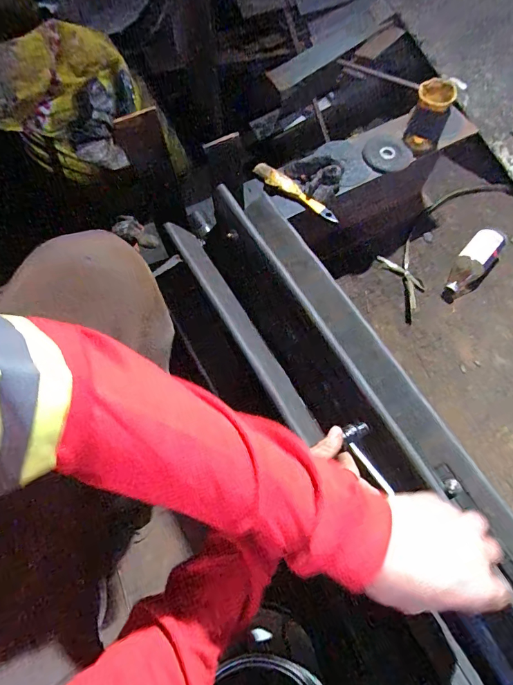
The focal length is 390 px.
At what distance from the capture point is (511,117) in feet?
2.890

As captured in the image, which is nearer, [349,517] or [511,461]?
[349,517]

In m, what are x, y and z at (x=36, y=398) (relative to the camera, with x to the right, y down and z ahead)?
(-0.107, 0.028, 0.192)

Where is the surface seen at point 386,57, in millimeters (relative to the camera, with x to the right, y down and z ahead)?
(281, -617, 848)

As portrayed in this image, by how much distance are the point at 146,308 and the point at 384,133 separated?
0.595 m

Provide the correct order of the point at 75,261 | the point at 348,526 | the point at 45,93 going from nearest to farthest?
the point at 348,526
the point at 75,261
the point at 45,93

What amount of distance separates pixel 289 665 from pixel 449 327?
0.649 meters

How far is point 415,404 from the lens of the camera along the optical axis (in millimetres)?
460

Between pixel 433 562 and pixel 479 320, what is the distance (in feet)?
2.249

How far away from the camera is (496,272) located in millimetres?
850

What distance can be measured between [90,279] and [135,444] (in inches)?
6.81

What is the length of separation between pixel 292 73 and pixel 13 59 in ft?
1.793

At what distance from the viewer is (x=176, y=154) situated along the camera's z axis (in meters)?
0.901

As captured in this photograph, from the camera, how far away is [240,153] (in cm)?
94.5

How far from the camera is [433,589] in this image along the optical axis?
24.8 cm

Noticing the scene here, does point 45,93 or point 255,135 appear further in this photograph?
point 255,135

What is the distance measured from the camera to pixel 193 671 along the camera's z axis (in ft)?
0.932

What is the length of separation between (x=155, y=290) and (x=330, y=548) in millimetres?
255

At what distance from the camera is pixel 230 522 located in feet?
0.824

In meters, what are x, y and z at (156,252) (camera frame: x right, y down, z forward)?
(-0.164, -0.148, 0.643)

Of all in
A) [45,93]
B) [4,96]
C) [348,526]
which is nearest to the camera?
[348,526]

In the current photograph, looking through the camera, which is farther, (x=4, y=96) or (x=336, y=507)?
(x=4, y=96)

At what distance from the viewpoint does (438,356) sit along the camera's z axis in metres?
0.788
